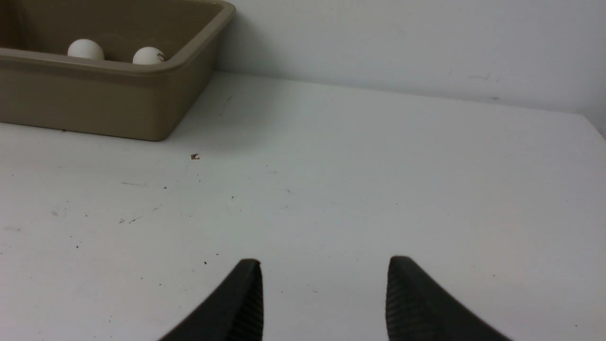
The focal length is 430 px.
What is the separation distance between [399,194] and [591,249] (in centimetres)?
16.4

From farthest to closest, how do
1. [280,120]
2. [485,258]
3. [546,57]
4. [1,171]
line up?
[546,57] → [280,120] → [1,171] → [485,258]

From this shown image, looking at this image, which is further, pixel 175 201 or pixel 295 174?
pixel 295 174

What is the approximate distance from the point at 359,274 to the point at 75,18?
492 millimetres

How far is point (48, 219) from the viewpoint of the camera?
0.335m

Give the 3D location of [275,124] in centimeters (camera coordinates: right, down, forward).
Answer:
(-4.1, -6.0, 48.1)

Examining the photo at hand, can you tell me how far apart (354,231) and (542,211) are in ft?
0.601

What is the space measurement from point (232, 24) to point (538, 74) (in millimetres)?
394

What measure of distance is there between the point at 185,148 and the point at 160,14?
21.3 cm

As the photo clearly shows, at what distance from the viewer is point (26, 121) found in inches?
16.87

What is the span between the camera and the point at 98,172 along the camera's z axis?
386 millimetres

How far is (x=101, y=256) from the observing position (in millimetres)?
309

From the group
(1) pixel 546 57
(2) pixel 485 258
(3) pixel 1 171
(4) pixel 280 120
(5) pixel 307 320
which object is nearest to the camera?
(5) pixel 307 320

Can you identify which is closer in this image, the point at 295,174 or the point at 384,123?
the point at 295,174

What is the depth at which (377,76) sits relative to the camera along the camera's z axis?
57.1 cm

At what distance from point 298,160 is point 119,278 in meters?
0.198

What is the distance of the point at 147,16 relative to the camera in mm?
539

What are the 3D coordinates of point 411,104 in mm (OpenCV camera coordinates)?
(127, -94, 551)

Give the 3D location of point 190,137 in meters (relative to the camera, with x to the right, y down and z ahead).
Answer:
(-0.127, -0.042, 0.446)

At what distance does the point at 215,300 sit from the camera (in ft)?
0.300

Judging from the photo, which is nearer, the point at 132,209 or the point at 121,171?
the point at 132,209

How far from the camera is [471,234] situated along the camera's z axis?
0.364 meters

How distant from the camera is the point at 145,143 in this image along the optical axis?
1.408 feet
